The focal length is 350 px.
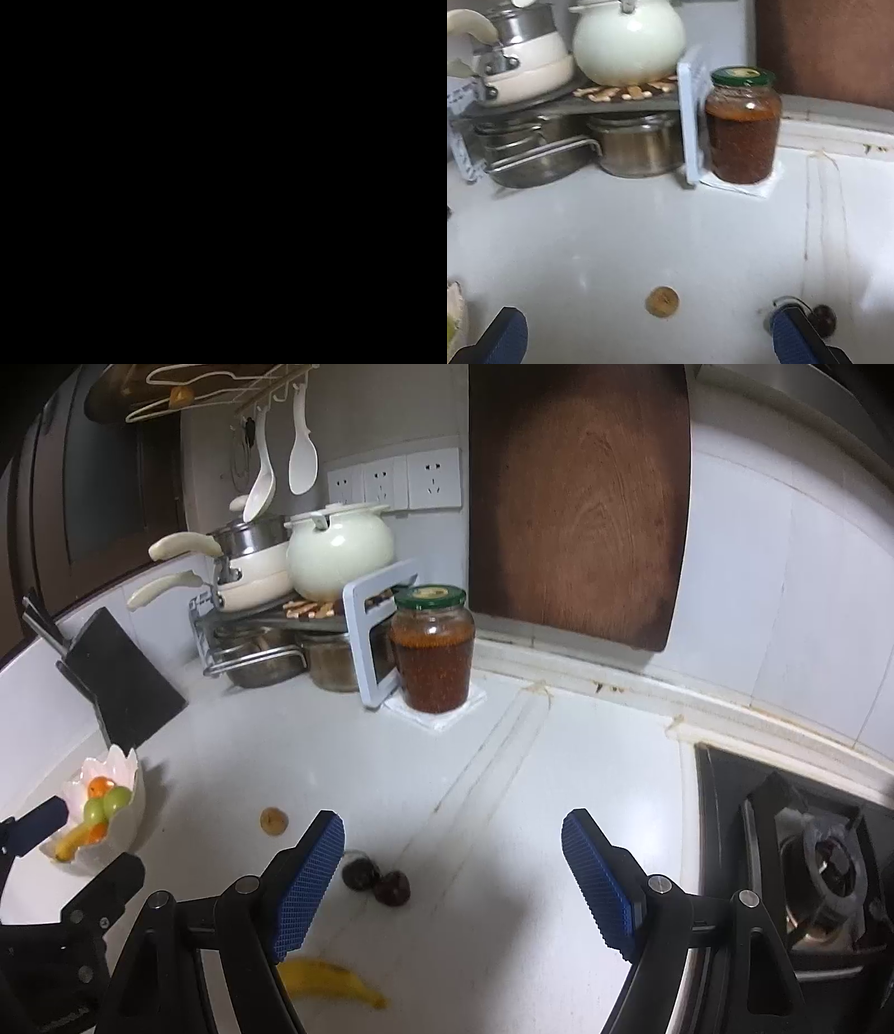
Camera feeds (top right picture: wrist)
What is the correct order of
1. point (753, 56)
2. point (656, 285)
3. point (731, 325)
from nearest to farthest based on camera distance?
point (731, 325) < point (656, 285) < point (753, 56)

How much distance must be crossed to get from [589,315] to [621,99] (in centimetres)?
25.8

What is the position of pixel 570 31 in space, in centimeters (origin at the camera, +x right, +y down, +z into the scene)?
(-17.4, -27.2, 56.5)

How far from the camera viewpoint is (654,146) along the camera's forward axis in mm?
480

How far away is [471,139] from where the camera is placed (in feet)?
1.704

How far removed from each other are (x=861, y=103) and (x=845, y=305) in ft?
1.060

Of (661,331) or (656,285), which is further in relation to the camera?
(656,285)

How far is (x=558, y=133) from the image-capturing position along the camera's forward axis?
48.6 cm

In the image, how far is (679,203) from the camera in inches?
17.45

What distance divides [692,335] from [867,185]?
0.343 metres

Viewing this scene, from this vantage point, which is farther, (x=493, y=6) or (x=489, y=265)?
(x=493, y=6)

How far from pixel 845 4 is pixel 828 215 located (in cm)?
29.7

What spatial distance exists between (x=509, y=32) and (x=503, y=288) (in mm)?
343

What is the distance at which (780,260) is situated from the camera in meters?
0.339

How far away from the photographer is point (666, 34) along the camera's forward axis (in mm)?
428

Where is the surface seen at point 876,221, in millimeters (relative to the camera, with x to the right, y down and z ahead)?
(256, 43, 376)

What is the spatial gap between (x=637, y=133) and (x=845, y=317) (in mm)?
335

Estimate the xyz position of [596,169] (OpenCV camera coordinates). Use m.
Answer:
(-0.117, -0.022, 0.545)

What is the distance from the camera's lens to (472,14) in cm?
32.0

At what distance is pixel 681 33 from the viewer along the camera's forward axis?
0.448 meters

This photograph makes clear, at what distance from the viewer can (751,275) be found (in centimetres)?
32.4

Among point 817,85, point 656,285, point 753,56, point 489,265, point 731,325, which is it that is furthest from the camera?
point 753,56

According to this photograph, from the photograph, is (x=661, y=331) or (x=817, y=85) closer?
(x=661, y=331)
